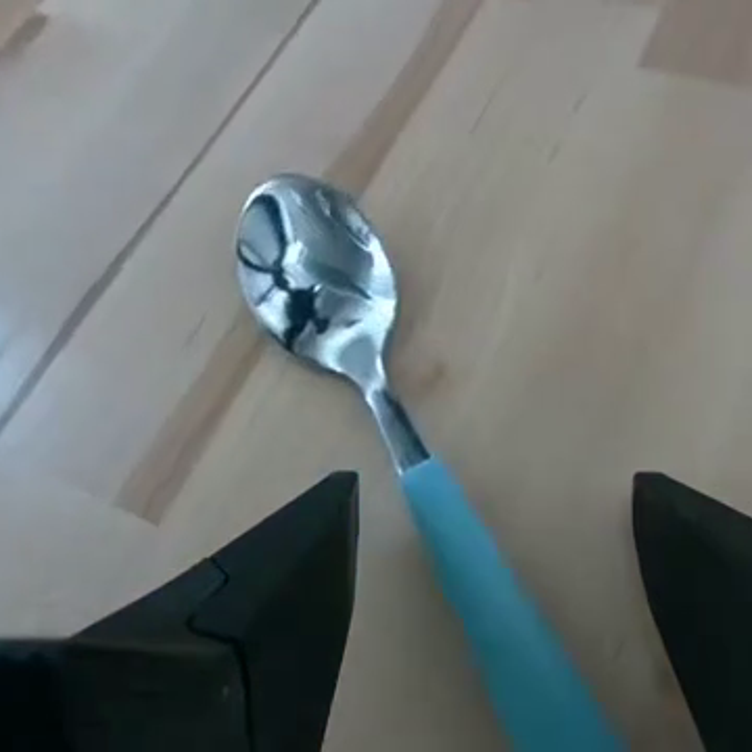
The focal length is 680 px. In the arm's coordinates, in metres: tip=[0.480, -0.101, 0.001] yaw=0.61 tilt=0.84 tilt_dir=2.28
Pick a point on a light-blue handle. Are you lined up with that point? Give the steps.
Light-blue handle: at (491, 625)
Going straight down, the gripper lands at: (499, 509)
Offset right in the picture: about -0.002 m
Offset up in the picture: about -0.019 m
Picture right, in the arm's axes = (cos(yaw), sin(yaw)) = (cos(0.61), sin(0.61)) = (0.820, 0.573)
Picture up, in the arm's axes = (-sin(yaw), cos(yaw)) = (-0.573, 0.820)
Move = offset right * picture right + offset up * picture up = -0.002 * (0.820, 0.573) + (-0.019) * (-0.573, 0.820) = (0.009, -0.017) m
Goal = tip + move = (0.480, -0.101) + (0.009, -0.017) = (0.489, -0.118) m
Distance to move = sqrt(0.009^2 + (-0.017)^2) = 0.019 m
Lined up (within 0.02 m)? 0.019 < 0.02, so yes
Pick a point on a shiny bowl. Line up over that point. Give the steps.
Shiny bowl: at (310, 272)
Going straight down, the gripper lands at: (499, 509)
Offset right in the picture: about -0.034 m
Offset up in the picture: about 0.044 m
Picture right, in the arm's axes = (cos(yaw), sin(yaw)) = (cos(0.61), sin(0.61)) = (0.820, 0.573)
Picture up, in the arm's axes = (-sin(yaw), cos(yaw)) = (-0.573, 0.820)
Move = offset right * picture right + offset up * picture up = -0.034 * (0.820, 0.573) + 0.044 * (-0.573, 0.820) = (-0.053, 0.017) m
Goal = tip + move = (0.480, -0.101) + (-0.053, 0.017) = (0.427, -0.084) m
Distance to move = sqrt((-0.053)^2 + 0.017^2) = 0.056 m
Lined up before the move (within 0.02 m)? 0.056 >= 0.02, so no
